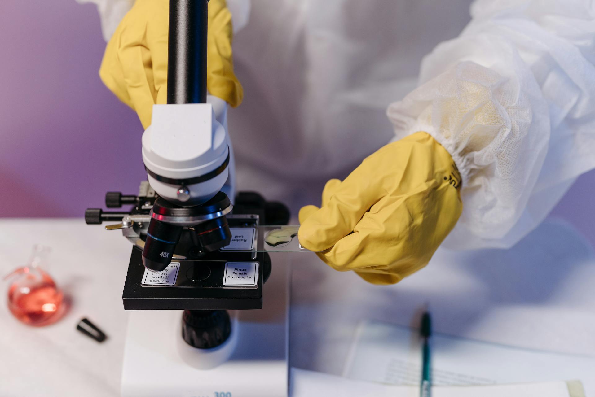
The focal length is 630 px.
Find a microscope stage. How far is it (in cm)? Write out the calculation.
Pixel: (197, 283)
Edges: (124, 289), (262, 278)
Apparent span = sqrt((262 - 124)^2 + (289 - 278)^2) = 138 px
True span ≈ 9.6 cm
Depth = focal length * true span / apparent span = 630 * 9.6 / 138 = 43.8 cm
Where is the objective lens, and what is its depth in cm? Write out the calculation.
Pixel: (160, 245)
Edges: (152, 270), (167, 223)
Apparent span = sqrt((167 - 152)^2 + (270 - 223)^2) = 49 px
True span ≈ 3.0 cm
Depth = focal length * true span / apparent span = 630 * 3.0 / 49 = 38.6 cm
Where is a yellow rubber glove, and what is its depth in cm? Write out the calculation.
Pixel: (386, 211)
Edges: (320, 258), (454, 163)
Apparent span = sqrt((454 - 320)^2 + (258 - 163)^2) = 164 px
True span ≈ 11.6 cm
Depth = focal length * true span / apparent span = 630 * 11.6 / 164 = 44.6 cm
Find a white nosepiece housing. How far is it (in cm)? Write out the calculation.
Pixel: (186, 153)
Edges: (179, 104), (192, 205)
Apparent span = sqrt((192 - 179)^2 + (205 - 104)^2) = 102 px
True span ≈ 5.7 cm
Depth = focal length * true span / apparent span = 630 * 5.7 / 102 = 35.2 cm
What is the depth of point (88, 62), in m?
0.63
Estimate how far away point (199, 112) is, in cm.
35.5
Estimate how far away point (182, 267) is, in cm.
44.3
